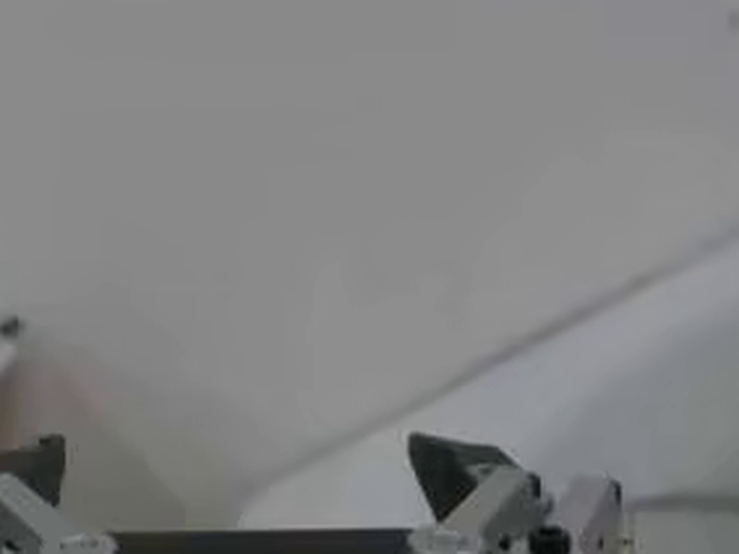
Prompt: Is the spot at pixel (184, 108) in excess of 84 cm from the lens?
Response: no

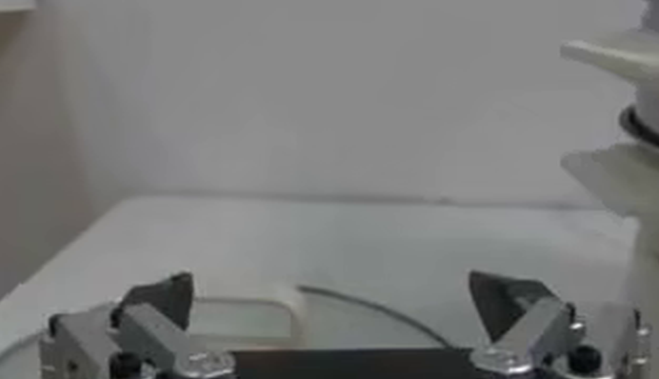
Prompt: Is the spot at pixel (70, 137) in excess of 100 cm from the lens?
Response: no

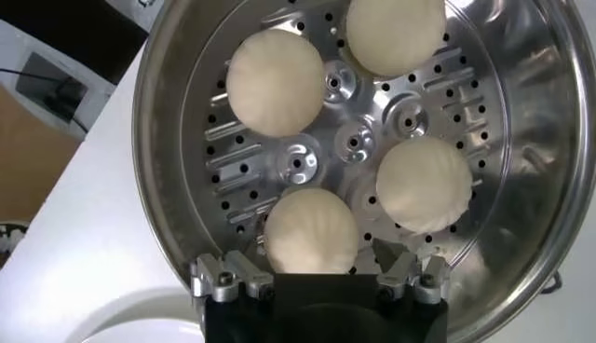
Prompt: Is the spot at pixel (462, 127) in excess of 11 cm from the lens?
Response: yes

